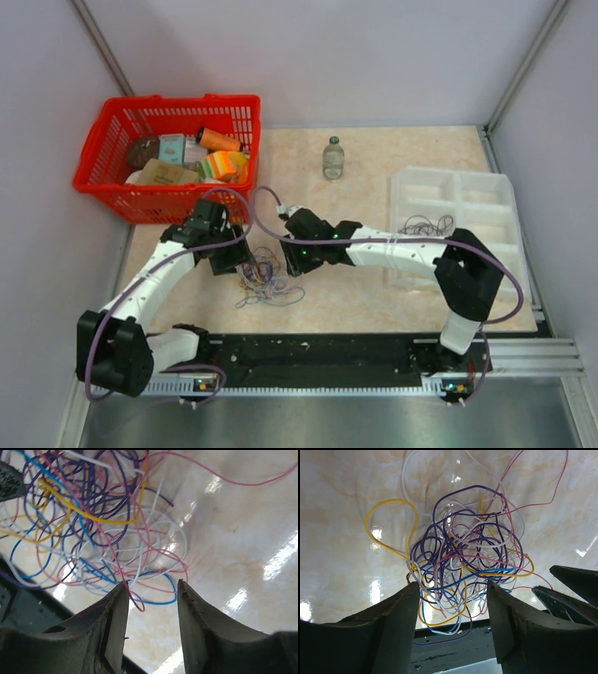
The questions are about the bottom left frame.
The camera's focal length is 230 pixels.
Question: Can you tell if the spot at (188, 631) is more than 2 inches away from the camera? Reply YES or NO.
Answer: YES.

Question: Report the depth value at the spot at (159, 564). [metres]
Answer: I'd say 0.216 metres.

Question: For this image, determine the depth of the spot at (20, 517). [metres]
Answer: It's about 0.257 metres away.

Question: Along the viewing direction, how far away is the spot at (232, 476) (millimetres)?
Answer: The spot at (232, 476) sits about 168 millimetres away.

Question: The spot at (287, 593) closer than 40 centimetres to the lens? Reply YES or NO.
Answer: YES.

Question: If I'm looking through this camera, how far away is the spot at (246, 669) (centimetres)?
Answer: Somewhere near 4.6 centimetres.

